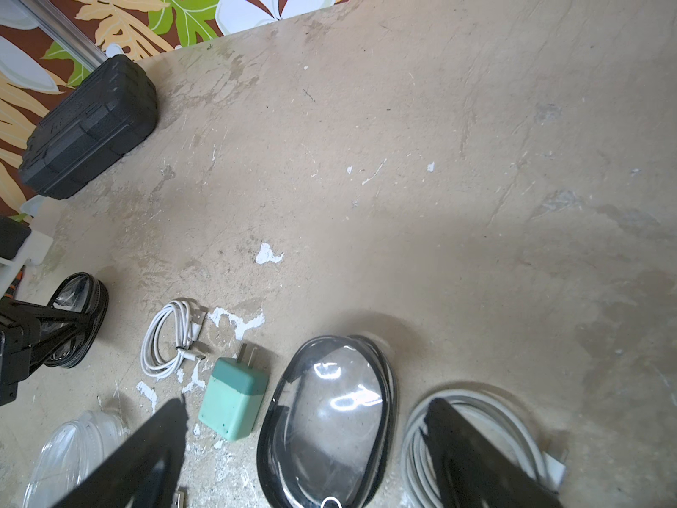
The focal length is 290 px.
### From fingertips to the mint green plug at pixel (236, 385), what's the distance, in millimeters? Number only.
142

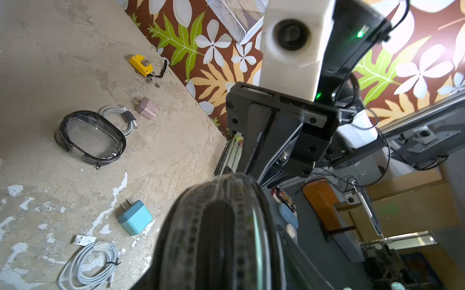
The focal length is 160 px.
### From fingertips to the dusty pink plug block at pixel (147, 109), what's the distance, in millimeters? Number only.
430

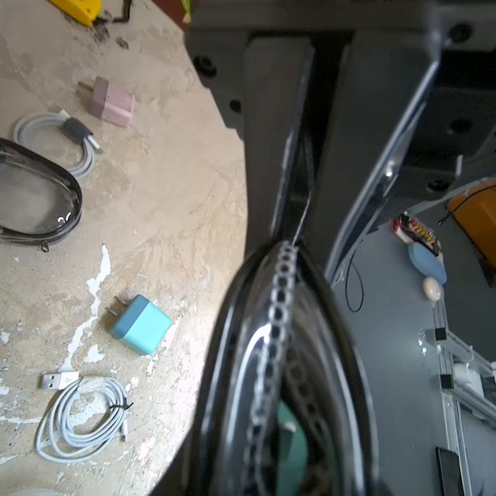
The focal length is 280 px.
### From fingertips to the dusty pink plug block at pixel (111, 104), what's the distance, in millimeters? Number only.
381

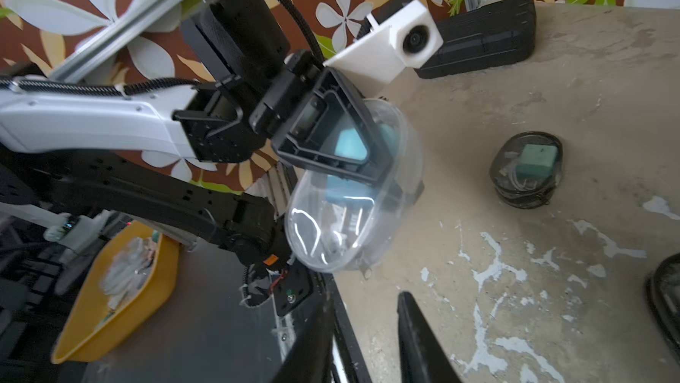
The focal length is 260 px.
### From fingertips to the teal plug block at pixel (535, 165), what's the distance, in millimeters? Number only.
347

